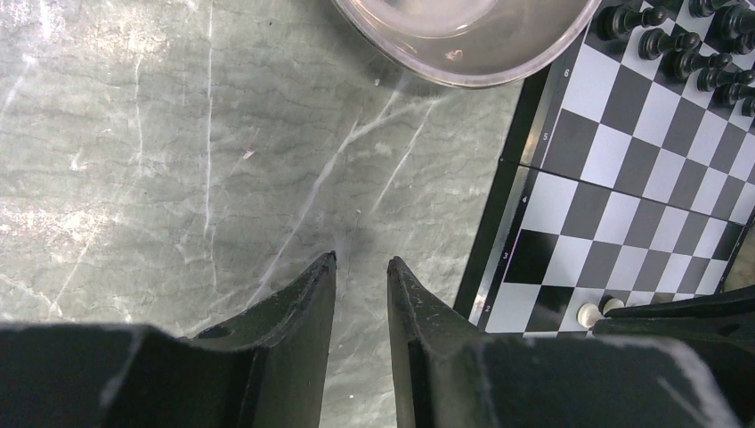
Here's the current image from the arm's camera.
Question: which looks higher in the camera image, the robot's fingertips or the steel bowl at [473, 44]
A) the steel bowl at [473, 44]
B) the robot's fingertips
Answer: A

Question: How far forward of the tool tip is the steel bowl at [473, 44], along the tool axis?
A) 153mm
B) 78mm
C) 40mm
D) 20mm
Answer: B

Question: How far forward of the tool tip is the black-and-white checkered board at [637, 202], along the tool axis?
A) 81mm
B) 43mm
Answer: A

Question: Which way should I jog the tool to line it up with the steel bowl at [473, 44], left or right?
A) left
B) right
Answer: B

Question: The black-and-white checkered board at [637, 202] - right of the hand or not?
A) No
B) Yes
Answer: B

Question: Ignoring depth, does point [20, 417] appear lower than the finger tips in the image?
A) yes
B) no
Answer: A

